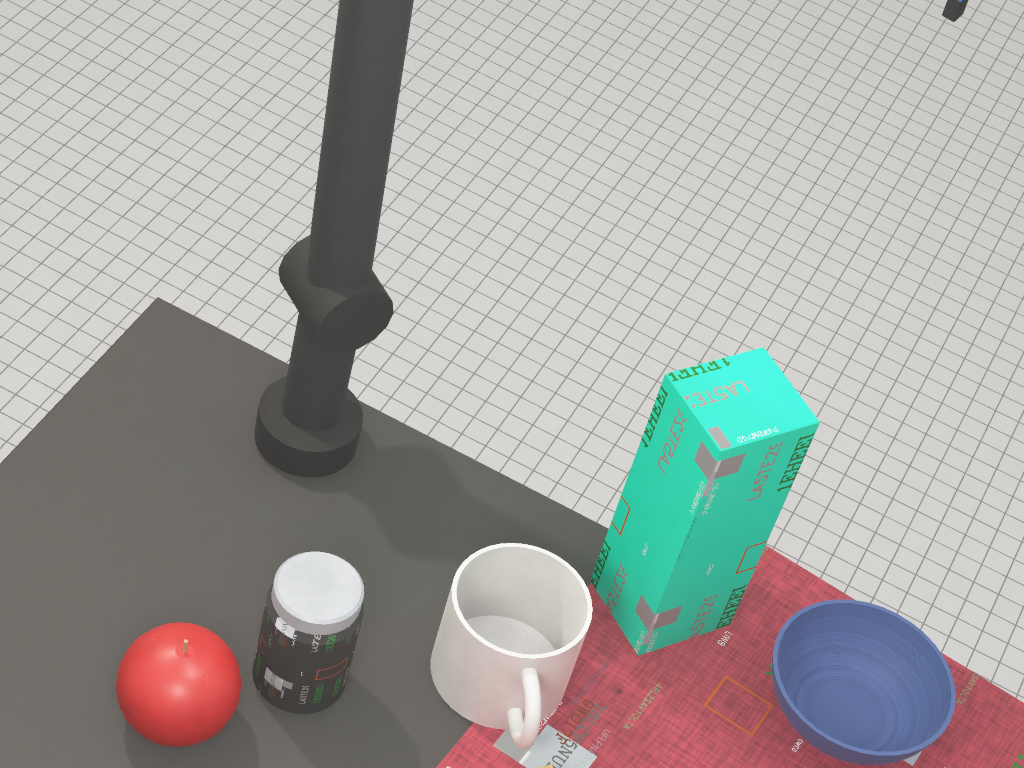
What's the distance to the bowl at (861,682) from the camera position?

Depth: 5.1 ft.

Give the range difference of pixel (752,147) relative to the mug at (516,619).

By about 5.0 ft.

Q: distance between the box at (702,498) and the mug at (516,619)?

It comes to 0.6 ft.

From the camera, how far is the box at (702,498)?

About 4.6 ft from the camera.

